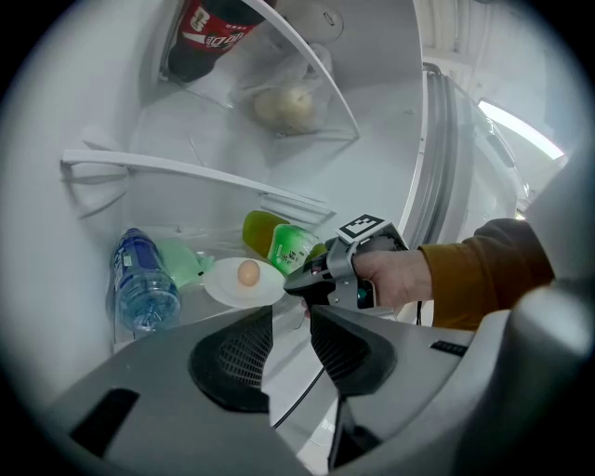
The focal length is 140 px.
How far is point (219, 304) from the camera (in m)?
0.179
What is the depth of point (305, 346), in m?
0.303
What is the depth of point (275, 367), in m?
0.230
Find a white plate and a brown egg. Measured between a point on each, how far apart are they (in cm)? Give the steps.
White plate: pixel (223, 288), depth ≈ 20.4 cm
Brown egg: pixel (246, 272), depth ≈ 23.5 cm
Difference across the image ≈ 3.6 cm
Depth difference = 23.5 - 20.4 = 3.1 cm
Total distance = √(difference across the image² + depth difference²) = √(3.6² + 3.1²) = 4.8 cm
